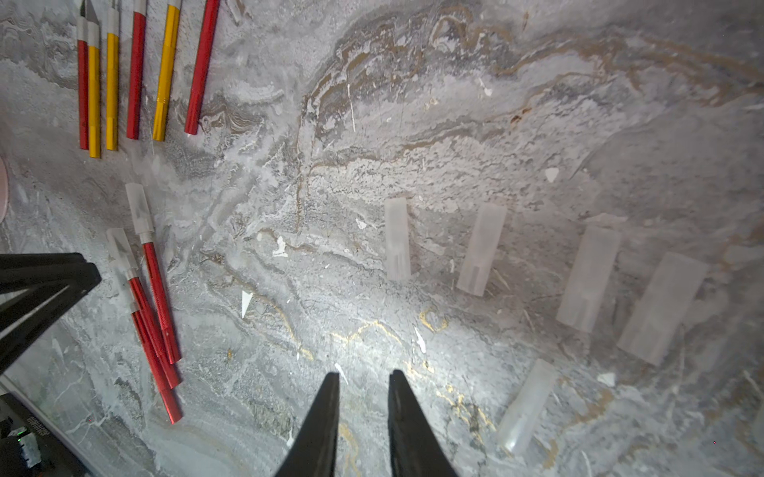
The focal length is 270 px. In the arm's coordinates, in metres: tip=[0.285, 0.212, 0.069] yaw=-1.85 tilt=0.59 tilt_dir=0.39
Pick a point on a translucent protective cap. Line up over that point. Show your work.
Translucent protective cap: pixel (120, 251)
Spot straight below the gripper: (409, 329)
Error right in the image: about -0.259 m
Error up in the image: about 0.034 m
Image right, in the arm's axes = (cos(yaw), sin(yaw)) = (cos(-1.85), sin(-1.85)) = (-0.276, -0.961)
Image up, in the arm's axes = (-sin(yaw), cos(yaw)) = (0.961, -0.276)
Move = error right * image right + error up * image up = -0.259 * (-0.276, -0.961) + 0.034 * (0.961, -0.276) = (0.104, 0.240) m
Goal = tip + move = (0.285, 0.212) + (0.104, 0.240) = (0.389, 0.452) m
Distance to move = sqrt(0.104^2 + 0.240^2) = 0.262 m
Already lined up (within 0.02 m)? 0.262 >= 0.02, so no
